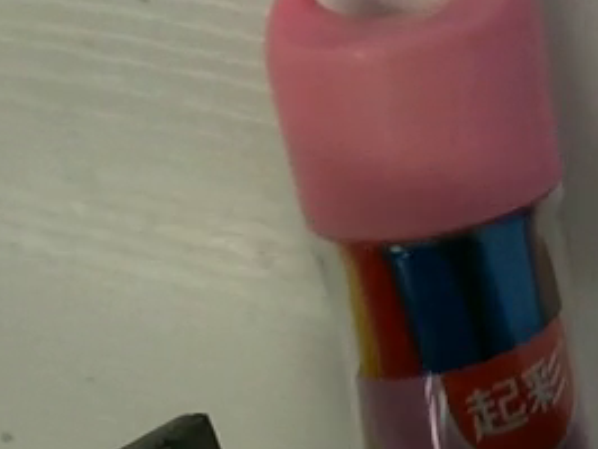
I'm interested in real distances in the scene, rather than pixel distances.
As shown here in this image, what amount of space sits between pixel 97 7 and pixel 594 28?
8.6cm

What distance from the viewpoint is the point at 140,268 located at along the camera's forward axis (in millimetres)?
183

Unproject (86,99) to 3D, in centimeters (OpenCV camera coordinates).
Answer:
(-3.8, -2.2, 17.3)

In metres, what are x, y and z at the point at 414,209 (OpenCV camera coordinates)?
(0.016, -0.002, 0.125)

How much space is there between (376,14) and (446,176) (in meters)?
0.024

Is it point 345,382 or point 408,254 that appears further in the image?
point 345,382

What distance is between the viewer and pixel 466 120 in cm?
12.0

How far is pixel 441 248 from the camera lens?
127 millimetres

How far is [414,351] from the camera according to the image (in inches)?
5.26

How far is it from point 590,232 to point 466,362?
45 mm

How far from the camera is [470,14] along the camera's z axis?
0.119 meters

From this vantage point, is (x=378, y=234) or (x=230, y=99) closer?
(x=378, y=234)

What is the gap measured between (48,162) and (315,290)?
5.6 cm

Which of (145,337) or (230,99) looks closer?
(230,99)

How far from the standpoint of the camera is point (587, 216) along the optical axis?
0.520ft

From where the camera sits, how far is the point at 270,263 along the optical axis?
0.578 ft

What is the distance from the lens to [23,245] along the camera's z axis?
7.37 inches

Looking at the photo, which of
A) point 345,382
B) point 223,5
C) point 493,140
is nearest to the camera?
point 493,140

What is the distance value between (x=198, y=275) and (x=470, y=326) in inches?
2.67

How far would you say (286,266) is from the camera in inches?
6.92

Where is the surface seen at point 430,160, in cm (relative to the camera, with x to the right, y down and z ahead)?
(1.8, -0.9, 12.2)

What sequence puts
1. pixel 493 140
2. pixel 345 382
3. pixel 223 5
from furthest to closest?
pixel 345 382, pixel 223 5, pixel 493 140
